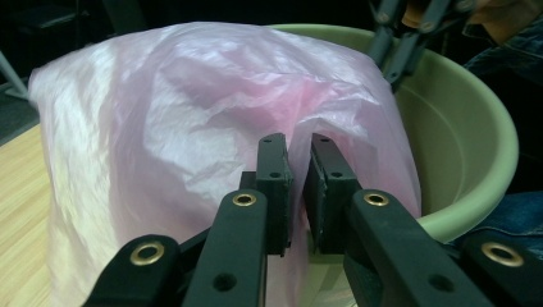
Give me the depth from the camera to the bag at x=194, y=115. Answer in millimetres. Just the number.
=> 149
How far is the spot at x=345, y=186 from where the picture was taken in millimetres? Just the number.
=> 82
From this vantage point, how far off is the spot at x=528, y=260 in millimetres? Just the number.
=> 57
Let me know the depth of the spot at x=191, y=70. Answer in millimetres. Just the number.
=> 163
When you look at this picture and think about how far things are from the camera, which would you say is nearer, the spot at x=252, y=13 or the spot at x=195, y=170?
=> spot at x=195, y=170
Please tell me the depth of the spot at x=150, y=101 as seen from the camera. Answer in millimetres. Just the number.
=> 158
